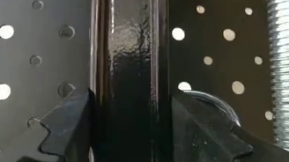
aligned with the black C-clamp at <126, 39> within 4 cm?
yep
distance from camera to the black C-clamp at <126, 39>?
10 cm
